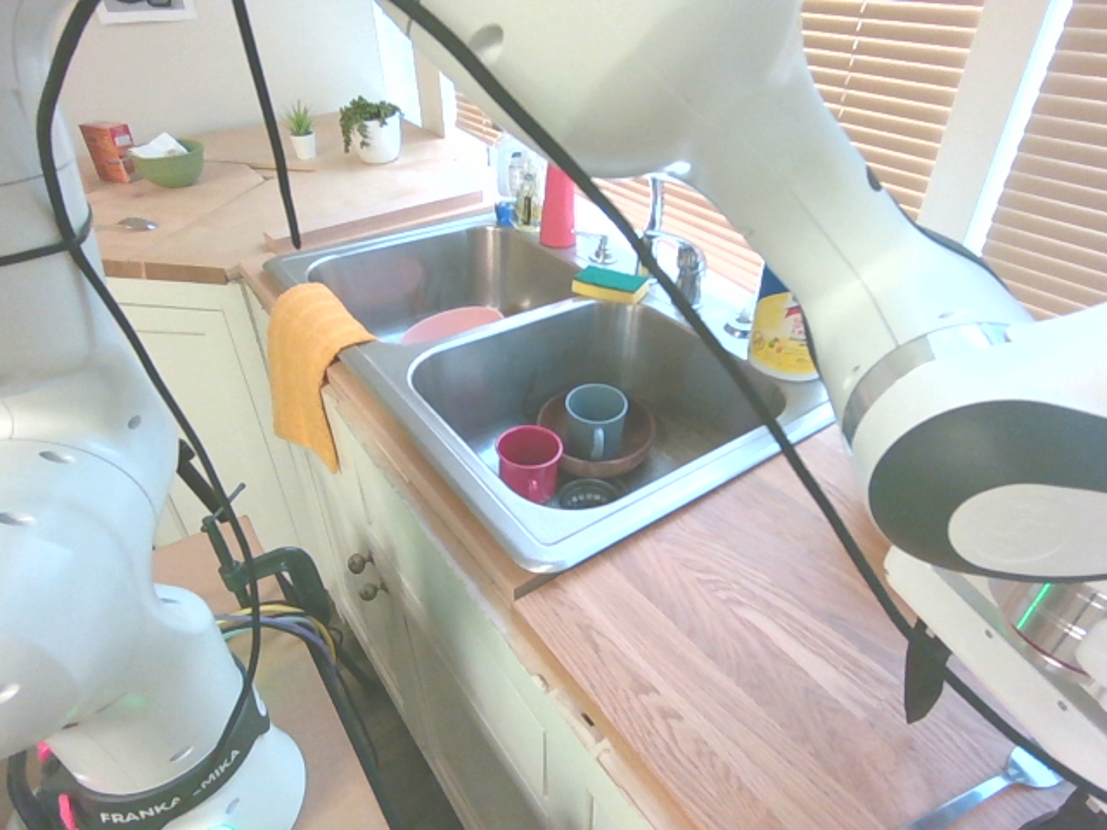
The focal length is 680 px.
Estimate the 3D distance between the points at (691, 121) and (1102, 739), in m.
0.345
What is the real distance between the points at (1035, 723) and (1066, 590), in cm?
10.6
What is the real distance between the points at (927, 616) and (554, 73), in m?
0.388
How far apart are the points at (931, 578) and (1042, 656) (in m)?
0.079
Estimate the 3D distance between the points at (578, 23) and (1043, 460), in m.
0.203
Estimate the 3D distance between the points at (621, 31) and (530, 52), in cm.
2.5
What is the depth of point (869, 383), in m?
0.285
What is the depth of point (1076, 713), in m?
0.329
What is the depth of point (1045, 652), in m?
0.325
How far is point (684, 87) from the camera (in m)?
0.186
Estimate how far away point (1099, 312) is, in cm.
24.7
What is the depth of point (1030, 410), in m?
0.231
